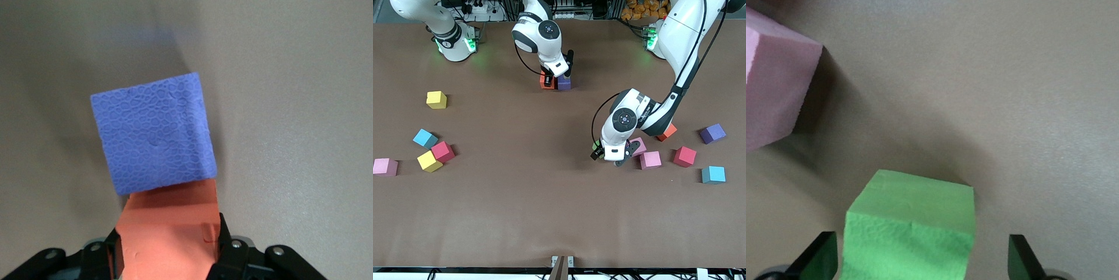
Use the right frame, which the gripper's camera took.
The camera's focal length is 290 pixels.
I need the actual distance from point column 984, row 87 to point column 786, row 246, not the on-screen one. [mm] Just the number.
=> 171
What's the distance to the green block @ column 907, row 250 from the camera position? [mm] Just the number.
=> 128
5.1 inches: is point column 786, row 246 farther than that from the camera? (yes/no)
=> yes
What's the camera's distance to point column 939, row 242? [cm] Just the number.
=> 12.7
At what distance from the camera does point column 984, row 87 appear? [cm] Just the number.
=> 17.1
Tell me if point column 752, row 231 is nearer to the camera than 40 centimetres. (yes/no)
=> yes
